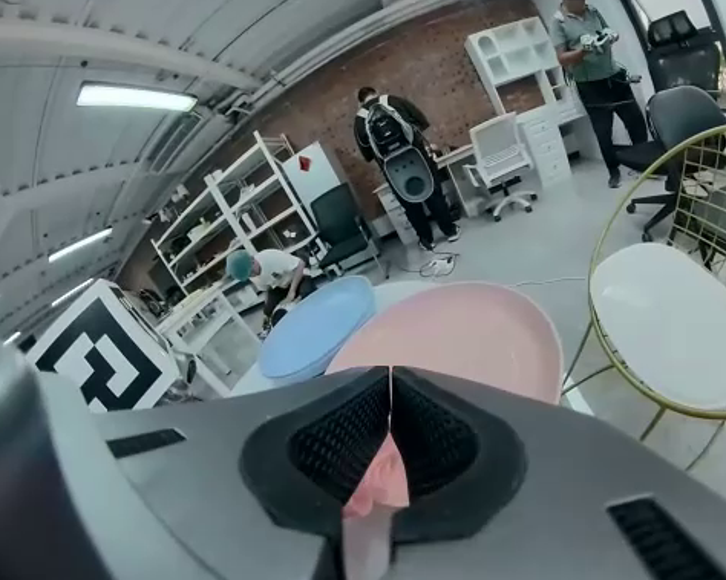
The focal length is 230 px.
I'd like the distance from the camera to point (426, 233). [centimetres] -> 209
Report the depth value at point (310, 178). [centimetres] -> 233
depth from camera for point (336, 92)
[centimetres] -> 227
Say the depth of point (564, 276). [centimetres] -> 97
what depth is point (232, 101) at
[centimetres] -> 215
What depth would a depth sensor at the camera report for point (425, 256)? [centimetres] -> 209
Camera-to-point (371, 69) range? [centimetres] -> 204
